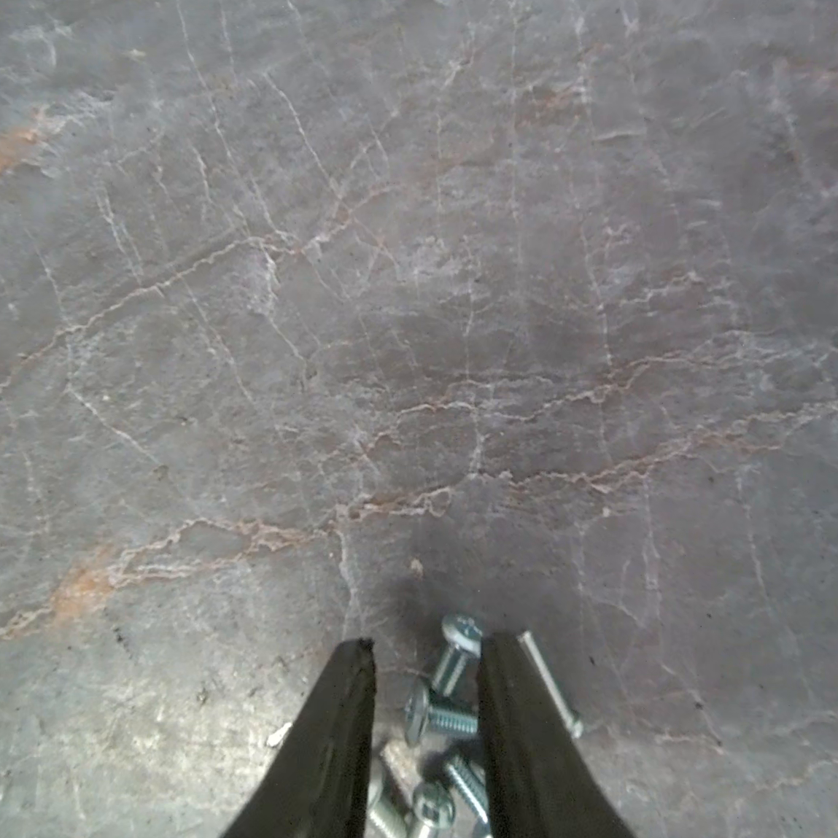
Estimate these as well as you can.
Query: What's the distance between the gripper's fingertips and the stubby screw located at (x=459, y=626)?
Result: 0.019 metres.
